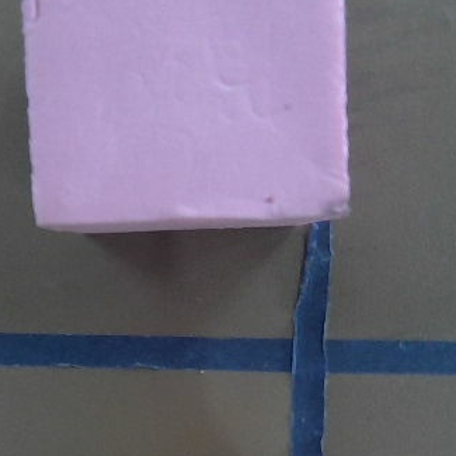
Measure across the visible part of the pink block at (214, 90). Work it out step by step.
True span ≈ 6.0 cm
Edges: (28, 96), (343, 87)
Span in the image = sqrt((343 - 28)^2 + (96 - 87)^2) = 315 px
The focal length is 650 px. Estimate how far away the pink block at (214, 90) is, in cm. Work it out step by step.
Distance = focal length * true span / span in the image = 650 * 6.0 / 315 = 12.4 cm
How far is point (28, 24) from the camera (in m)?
0.125
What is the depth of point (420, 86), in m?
0.181
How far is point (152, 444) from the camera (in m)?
0.190
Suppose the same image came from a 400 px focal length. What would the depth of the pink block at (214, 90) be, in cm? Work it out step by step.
Distance = focal length * true span / span in the image = 400 * 6.0 / 315 = 7.6 cm
